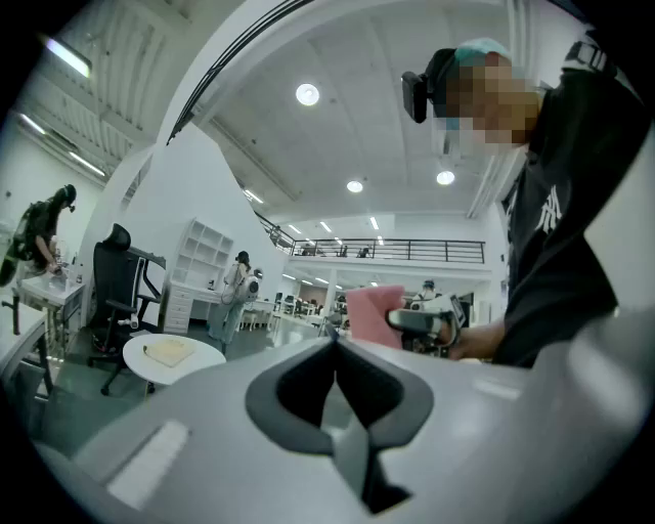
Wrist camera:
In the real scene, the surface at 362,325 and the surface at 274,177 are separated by seven hundred ninety-two centimetres, point to point.
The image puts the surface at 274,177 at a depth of six hundred forty-eight centimetres.
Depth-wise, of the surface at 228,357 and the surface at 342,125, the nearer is the surface at 228,357.
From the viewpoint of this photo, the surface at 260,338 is three hundred eleven centimetres away.
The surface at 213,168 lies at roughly two hundred fifty-eight centimetres from the camera.
